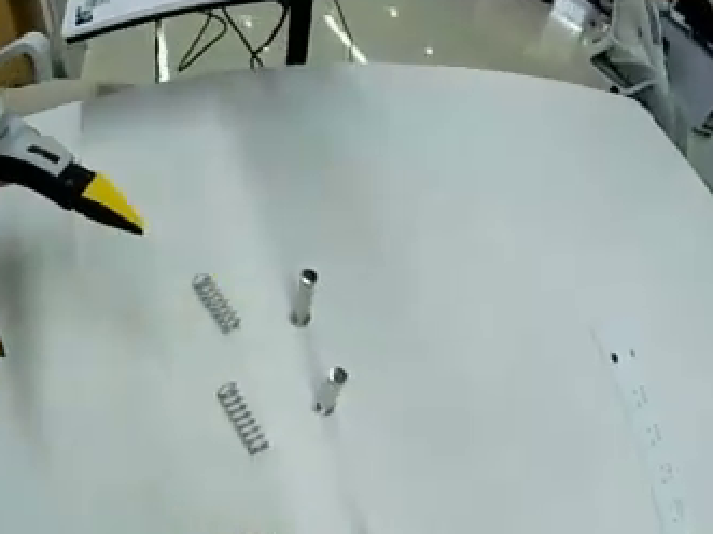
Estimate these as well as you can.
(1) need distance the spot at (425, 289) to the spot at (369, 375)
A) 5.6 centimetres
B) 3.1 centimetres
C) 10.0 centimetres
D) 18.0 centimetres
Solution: C) 10.0 centimetres
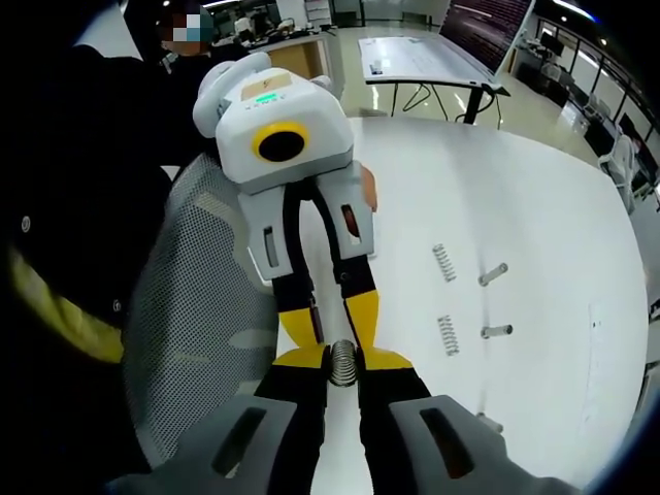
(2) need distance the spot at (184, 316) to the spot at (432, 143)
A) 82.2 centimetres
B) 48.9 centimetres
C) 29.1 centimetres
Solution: B) 48.9 centimetres
